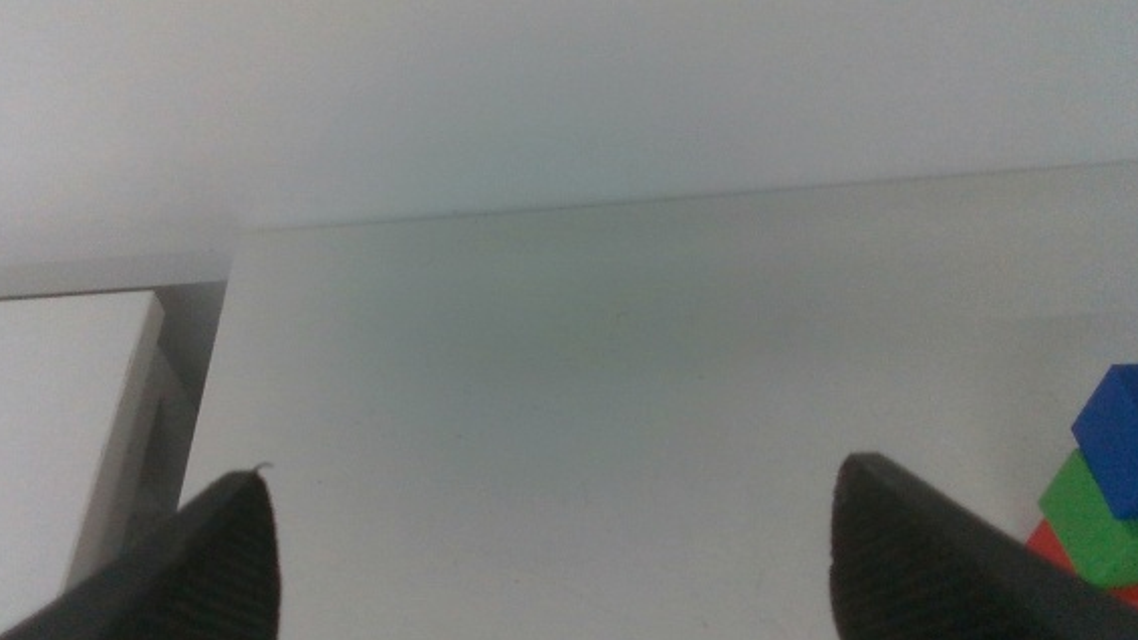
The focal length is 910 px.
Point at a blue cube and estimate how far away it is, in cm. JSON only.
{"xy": [1120, 425], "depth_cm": 40.9}
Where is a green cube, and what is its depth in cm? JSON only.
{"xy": [1116, 548], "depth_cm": 41.9}
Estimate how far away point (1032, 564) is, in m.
0.087
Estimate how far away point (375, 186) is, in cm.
69.7
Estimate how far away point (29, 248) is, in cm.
73.1
